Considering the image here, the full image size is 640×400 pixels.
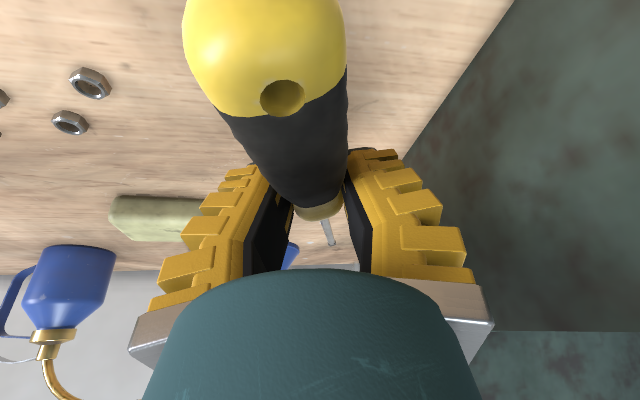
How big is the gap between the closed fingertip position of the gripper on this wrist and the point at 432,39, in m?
0.091

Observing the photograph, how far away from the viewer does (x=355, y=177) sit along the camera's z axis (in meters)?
0.098

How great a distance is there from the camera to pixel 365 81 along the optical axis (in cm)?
13.7

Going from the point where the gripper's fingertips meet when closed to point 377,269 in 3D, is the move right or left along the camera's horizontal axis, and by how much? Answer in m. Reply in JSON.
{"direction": "right", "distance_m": 0.017}

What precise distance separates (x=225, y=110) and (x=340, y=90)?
0.97 inches

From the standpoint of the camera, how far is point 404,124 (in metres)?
0.169

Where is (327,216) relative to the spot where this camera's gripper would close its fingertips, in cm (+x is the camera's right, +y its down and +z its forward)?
(0.6, 1.0, 0.8)

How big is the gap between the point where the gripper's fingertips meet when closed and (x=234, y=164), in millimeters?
104

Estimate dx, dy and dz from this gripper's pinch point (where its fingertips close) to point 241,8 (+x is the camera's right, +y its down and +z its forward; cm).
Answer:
(-1.0, -2.9, -7.8)

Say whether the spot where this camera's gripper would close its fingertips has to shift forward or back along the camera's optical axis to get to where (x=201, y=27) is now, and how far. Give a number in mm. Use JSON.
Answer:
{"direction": "back", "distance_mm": 76}

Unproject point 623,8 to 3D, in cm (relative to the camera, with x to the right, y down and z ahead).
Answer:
(8.5, -5.4, 7.2)

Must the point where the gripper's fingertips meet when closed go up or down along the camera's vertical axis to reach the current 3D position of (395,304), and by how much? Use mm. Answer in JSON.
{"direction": "down", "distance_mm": 20}

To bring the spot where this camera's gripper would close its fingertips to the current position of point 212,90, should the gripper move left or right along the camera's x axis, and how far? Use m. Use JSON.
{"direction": "left", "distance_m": 0.018}

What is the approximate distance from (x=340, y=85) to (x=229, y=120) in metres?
0.025

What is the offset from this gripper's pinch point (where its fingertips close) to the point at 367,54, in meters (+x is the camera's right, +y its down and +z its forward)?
(0.025, -0.068, 0.005)

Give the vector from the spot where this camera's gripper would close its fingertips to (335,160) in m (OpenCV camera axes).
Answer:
(0.007, -0.010, -0.040)

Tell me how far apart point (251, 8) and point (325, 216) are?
0.310 feet

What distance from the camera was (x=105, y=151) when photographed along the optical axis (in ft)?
0.569

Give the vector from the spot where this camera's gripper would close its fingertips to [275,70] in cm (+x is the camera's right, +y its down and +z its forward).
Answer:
(-0.5, -2.1, -7.4)

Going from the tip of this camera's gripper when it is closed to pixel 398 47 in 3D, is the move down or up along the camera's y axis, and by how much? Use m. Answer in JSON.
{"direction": "up", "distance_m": 0.071}
